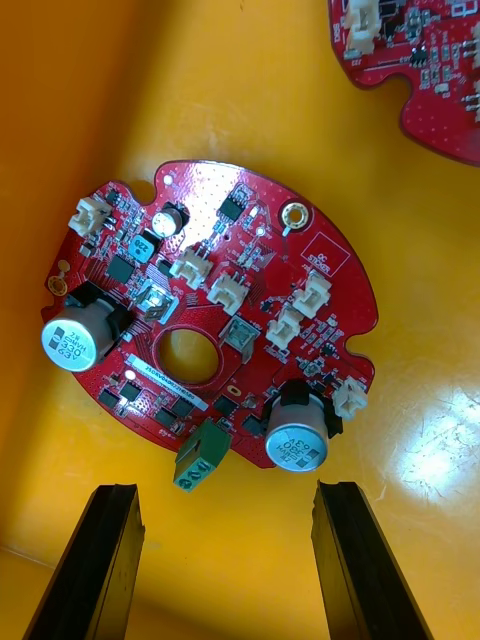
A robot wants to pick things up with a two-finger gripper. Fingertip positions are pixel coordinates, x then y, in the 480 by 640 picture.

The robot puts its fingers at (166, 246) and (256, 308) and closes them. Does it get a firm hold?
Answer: No

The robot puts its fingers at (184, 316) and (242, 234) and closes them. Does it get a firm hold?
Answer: Yes

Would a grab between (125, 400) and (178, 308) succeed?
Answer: No

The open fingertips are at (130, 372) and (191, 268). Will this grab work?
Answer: No

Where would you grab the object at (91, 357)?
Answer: [[74, 388], [122, 241]]

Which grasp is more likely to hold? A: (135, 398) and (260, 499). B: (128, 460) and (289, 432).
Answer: A

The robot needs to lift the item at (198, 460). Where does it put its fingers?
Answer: [[165, 415], [238, 478]]

